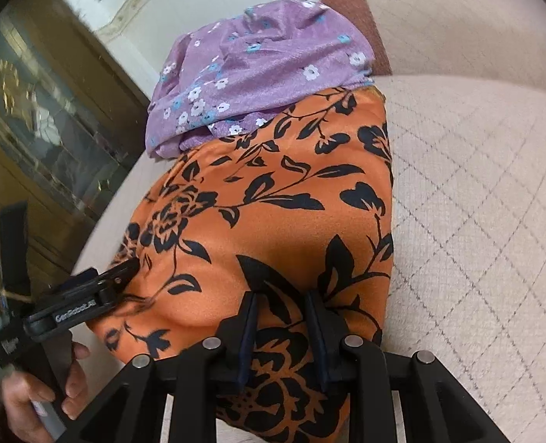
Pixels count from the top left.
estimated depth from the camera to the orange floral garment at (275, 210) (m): 0.133
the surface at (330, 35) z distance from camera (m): 0.271
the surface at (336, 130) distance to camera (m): 0.170
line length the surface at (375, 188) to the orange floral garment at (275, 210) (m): 0.060
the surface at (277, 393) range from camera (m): 0.084
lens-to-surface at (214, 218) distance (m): 0.150
